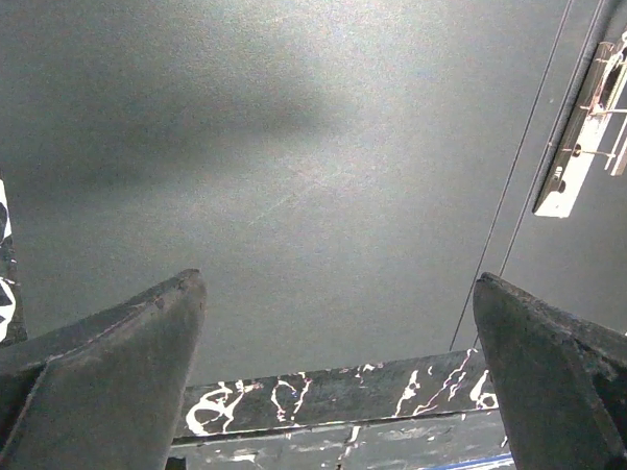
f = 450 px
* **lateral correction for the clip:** 14.0 centimetres to the right.
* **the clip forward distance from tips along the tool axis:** 12.9 centimetres.
